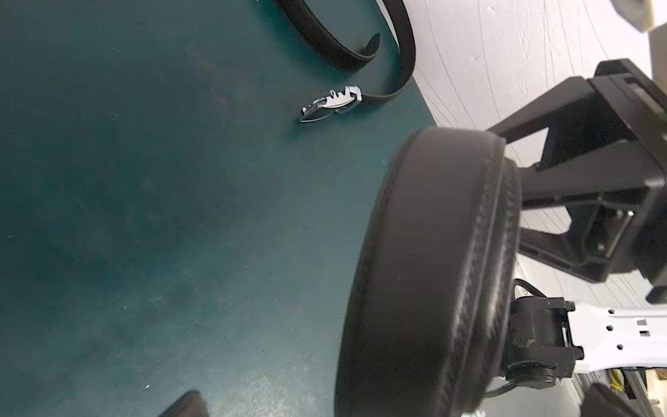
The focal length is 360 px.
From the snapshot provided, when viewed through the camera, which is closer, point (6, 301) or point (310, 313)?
point (6, 301)

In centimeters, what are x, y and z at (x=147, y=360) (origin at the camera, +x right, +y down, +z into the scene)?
(-11.7, 9.2, 24.5)

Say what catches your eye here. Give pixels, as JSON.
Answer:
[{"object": "coiled belt", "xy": [428, 291]}]

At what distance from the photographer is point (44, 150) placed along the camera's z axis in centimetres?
24.9

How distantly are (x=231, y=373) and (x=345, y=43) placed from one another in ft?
1.373

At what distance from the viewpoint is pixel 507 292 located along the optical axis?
0.094 meters

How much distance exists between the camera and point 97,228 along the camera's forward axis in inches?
9.94

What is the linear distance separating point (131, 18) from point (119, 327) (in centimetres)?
22.7

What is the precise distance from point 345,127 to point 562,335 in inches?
13.51

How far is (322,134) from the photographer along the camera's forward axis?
1.374 feet

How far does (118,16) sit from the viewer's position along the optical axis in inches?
12.10

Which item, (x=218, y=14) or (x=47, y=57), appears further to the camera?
(x=218, y=14)

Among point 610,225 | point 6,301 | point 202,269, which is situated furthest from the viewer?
point 202,269

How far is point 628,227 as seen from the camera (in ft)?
0.450

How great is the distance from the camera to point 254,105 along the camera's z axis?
36.7 cm

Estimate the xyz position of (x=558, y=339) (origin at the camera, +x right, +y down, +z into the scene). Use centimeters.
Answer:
(25.2, 13.8, 36.3)

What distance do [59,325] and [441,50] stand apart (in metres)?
0.622

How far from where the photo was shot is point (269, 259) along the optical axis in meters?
0.324
